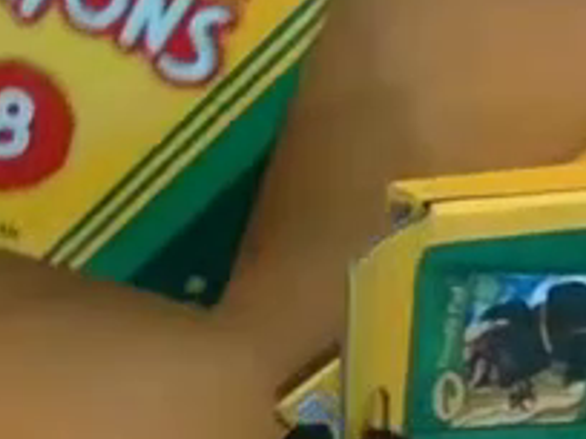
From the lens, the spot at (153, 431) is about 0.15 m away.
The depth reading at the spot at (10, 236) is 0.13 m.
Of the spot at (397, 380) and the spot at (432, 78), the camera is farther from the spot at (432, 78).
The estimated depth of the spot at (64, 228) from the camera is 0.13 m.
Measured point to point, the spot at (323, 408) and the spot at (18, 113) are 0.06 m apart.
